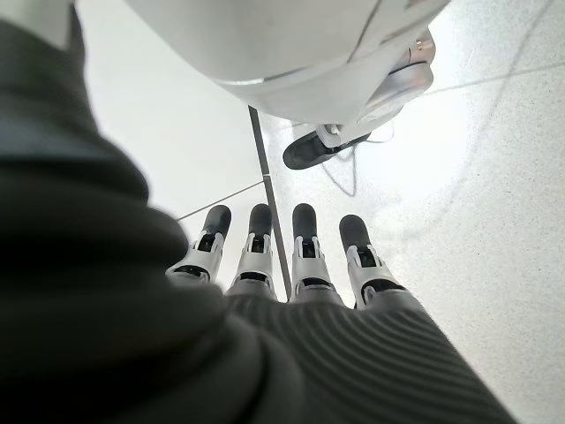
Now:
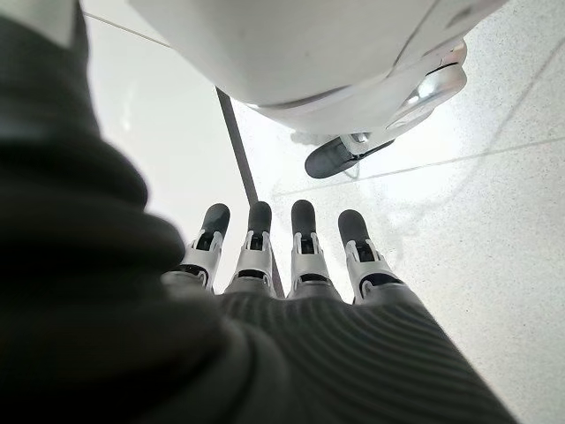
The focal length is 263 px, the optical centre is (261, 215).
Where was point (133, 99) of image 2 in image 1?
out of view
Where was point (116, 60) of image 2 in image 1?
out of view
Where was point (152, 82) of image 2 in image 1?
out of view
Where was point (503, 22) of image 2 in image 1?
out of view
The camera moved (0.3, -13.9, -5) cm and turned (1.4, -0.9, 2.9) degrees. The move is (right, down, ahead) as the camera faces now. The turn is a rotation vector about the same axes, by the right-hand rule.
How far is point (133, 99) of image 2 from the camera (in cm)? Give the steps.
Same point in image 1: out of view, so can't triangulate
Depth by eye: about 34.8 cm
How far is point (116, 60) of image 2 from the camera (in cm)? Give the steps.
Same point in image 1: out of view, so can't triangulate
Depth by eye: about 33.3 cm
